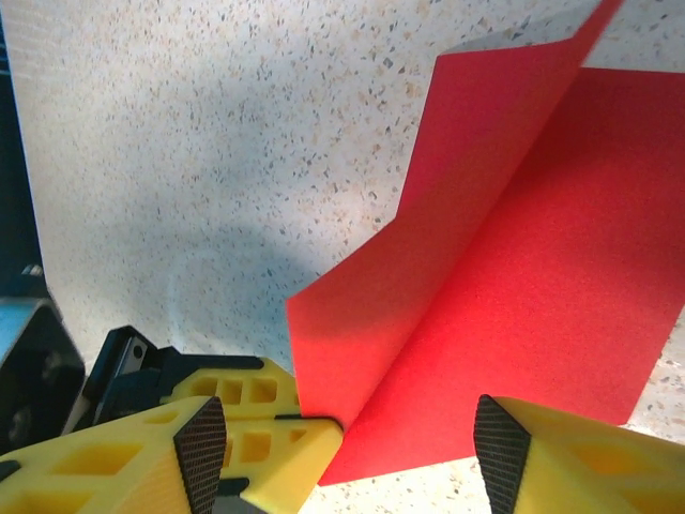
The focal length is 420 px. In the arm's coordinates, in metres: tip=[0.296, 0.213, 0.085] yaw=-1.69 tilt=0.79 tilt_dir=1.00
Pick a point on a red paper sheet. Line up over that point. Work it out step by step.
Red paper sheet: pixel (536, 318)
Where the gripper would land: (490, 335)
Offset right in the picture ≈ 0.014 m
Offset up in the picture ≈ 0.009 m
Picture right, in the arm's axes = (cos(yaw), sin(yaw)) = (cos(-1.69), sin(-1.69)) = (-0.119, -0.993)
Picture up, in the arm's axes = (-sin(yaw), cos(yaw)) = (0.993, -0.119)
Move = offset right × picture right + offset up × picture up = 0.014 × (-0.119, -0.993) + 0.009 × (0.993, -0.119) = (0.007, -0.015) m
Target = tip + move = (0.296, 0.213) + (0.007, -0.015) = (0.303, 0.198) m
Distance to move = √(0.007² + (-0.015)²) = 0.017 m
Lined up to begin with (within 0.02 m)? 0.017 < 0.02, so yes
